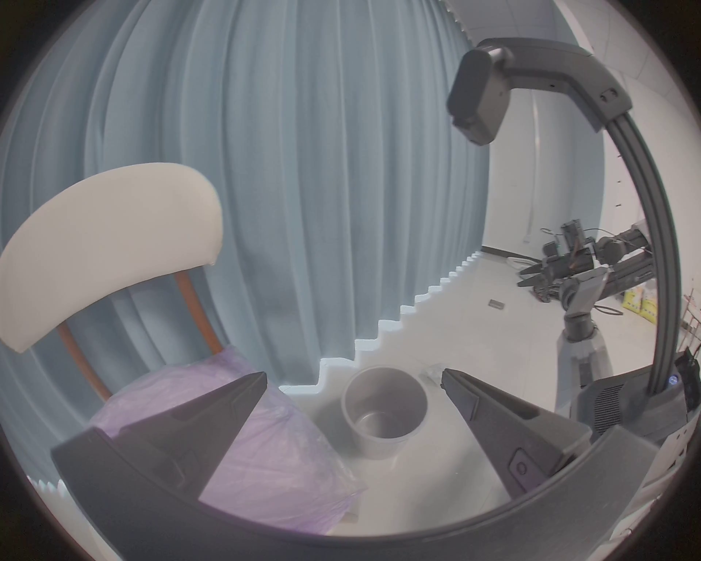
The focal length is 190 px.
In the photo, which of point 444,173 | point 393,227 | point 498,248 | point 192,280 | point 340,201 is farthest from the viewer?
point 498,248

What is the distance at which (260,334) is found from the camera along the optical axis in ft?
1.792

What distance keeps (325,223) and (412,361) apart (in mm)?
720

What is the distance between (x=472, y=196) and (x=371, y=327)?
1.476 metres

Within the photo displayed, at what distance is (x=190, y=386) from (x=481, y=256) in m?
2.592

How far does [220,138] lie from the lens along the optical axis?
1.095 feet

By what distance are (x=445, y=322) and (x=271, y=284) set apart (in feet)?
3.238

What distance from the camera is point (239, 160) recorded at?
0.369 meters

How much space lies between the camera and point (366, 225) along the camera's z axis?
68.6 centimetres

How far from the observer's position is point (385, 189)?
750 millimetres

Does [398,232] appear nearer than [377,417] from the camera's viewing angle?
No

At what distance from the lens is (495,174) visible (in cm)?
167.9

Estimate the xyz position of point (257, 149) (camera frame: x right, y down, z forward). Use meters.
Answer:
(-0.219, -0.310, 0.366)

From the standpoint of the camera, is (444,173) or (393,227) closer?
(393,227)

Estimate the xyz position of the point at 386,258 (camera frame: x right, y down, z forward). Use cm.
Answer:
(17.2, -10.9, 88.0)

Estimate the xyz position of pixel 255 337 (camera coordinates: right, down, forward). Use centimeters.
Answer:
(-28.6, 17.0, 52.7)

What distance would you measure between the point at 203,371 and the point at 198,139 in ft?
1.411

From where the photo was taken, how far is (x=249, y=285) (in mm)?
488

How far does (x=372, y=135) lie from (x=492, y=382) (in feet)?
3.571

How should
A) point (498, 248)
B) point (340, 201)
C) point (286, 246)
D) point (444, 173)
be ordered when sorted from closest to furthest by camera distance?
point (286, 246) → point (340, 201) → point (444, 173) → point (498, 248)

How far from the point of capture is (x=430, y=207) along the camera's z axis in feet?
3.171

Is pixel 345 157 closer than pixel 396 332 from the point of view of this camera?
Yes

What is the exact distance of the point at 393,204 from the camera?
2.581 ft
